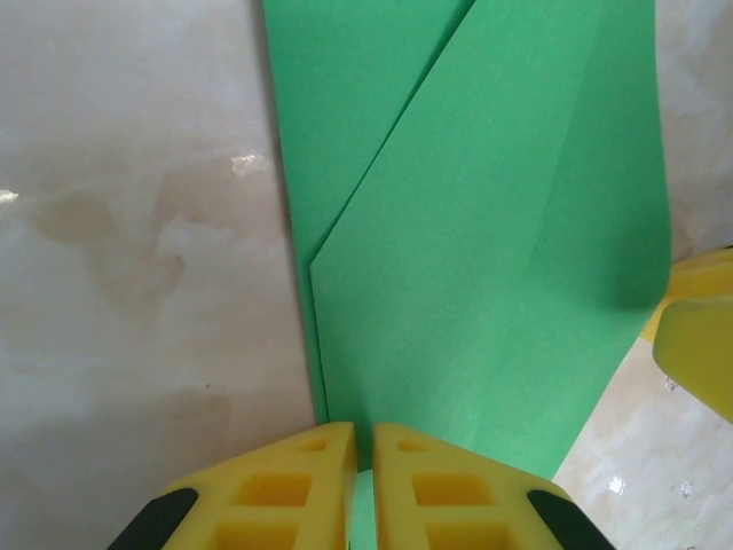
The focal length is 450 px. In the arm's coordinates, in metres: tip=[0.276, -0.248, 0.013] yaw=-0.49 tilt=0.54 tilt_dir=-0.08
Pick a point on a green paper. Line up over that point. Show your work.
Green paper: at (489, 269)
Where the gripper would land: (363, 443)
Error right in the picture ≈ 0.030 m
Error up in the picture ≈ 0.035 m
Picture right, in the arm's axes = (cos(yaw), sin(yaw)) = (cos(-0.49), sin(-0.49)) = (0.882, -0.471)
Picture up, in the arm's axes = (-sin(yaw), cos(yaw)) = (0.471, 0.882)
Move = error right × picture right + error up × picture up = 0.030 × (0.882, -0.471) + 0.035 × (0.471, 0.882) = (0.043, 0.017) m
New position = tip + move = (0.276, -0.248) + (0.043, 0.017) = (0.319, -0.231) m
Length of the move = √(0.043² + 0.017²) = 0.046 m
Lined up already (within 0.02 m)? 0.046 ≥ 0.02, so no
